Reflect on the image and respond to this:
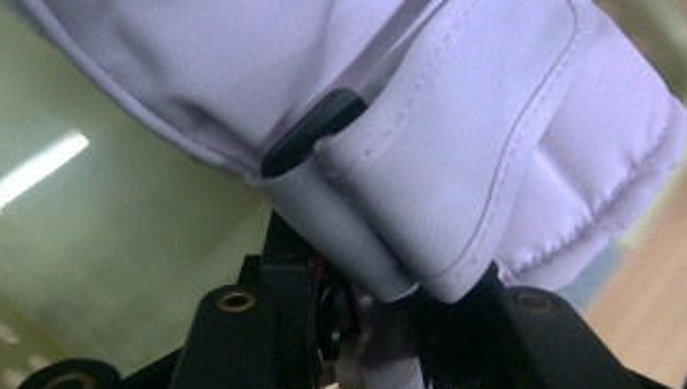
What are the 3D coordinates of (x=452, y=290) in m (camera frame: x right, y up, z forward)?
(0.018, -0.016, 0.075)

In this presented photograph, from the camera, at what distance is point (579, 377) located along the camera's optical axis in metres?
0.056

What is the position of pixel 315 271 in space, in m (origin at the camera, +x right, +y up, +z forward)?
(-0.005, -0.014, 0.081)

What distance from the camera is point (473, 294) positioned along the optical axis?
3.15 inches

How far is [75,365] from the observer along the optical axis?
5.8 cm

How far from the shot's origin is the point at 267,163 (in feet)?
0.230

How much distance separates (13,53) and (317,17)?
0.164 m

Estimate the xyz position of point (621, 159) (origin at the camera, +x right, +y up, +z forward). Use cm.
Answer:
(5.8, 0.7, 9.9)

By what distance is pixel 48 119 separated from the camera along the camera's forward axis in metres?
0.172

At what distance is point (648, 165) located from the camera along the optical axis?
10.1cm

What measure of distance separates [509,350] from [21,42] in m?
0.202

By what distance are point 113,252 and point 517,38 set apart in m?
0.160

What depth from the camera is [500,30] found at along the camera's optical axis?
0.249 ft

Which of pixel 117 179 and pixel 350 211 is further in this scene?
pixel 117 179

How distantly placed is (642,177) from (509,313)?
5.4 centimetres

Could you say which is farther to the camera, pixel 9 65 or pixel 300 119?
pixel 9 65

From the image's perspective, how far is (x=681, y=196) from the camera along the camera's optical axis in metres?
0.233

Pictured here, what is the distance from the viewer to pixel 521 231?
93 mm

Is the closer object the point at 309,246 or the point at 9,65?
the point at 309,246

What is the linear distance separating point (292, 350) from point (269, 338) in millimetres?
17

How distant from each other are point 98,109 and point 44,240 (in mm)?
56
